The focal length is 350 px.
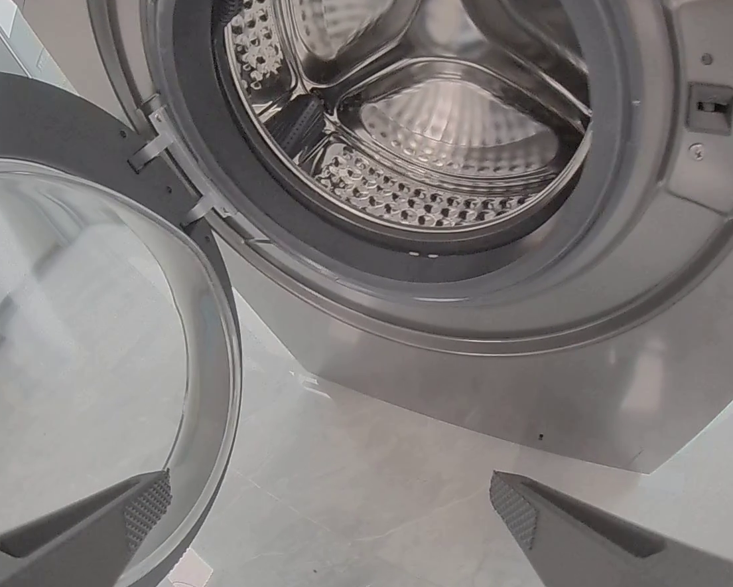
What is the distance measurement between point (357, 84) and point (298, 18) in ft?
0.454

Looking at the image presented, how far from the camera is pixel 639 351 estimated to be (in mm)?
221

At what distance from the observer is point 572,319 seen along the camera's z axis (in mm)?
239

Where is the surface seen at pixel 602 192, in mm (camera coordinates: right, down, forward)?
(121, -51, 157)

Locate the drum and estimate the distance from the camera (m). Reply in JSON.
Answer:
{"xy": [400, 85], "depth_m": 0.447}

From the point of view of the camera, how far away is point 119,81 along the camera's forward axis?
0.779ft

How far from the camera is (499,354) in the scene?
0.309 metres

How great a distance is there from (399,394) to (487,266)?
32.1 cm

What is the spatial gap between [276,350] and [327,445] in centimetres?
27.9

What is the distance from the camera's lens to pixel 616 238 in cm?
17.4

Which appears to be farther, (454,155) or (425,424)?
(425,424)

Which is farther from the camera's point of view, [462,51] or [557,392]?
[462,51]

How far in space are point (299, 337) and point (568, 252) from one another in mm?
413

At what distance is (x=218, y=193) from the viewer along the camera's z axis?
1.020 ft

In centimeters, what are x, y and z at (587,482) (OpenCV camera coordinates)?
(30.7, 25.1, 39.6)

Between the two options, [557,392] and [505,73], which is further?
[505,73]

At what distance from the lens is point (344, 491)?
1.653 feet

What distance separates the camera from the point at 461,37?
359mm
